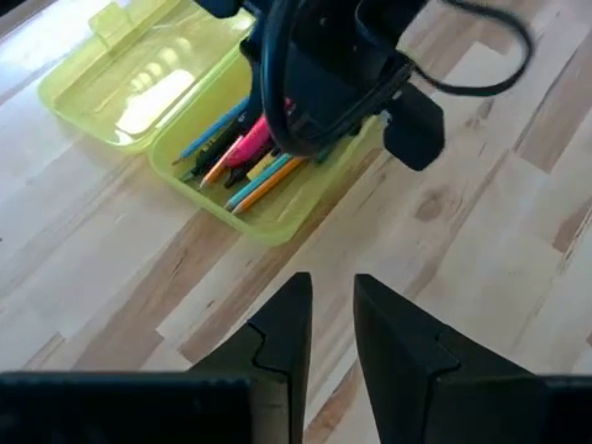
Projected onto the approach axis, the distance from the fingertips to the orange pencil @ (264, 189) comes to 9.2 inches.
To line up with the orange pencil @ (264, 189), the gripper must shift left.
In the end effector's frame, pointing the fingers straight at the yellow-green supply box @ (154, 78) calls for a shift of 6.1 inches to the left and 2.3 inches up.
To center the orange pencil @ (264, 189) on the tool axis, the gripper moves 1.7 inches to the left and 1.3 inches down.
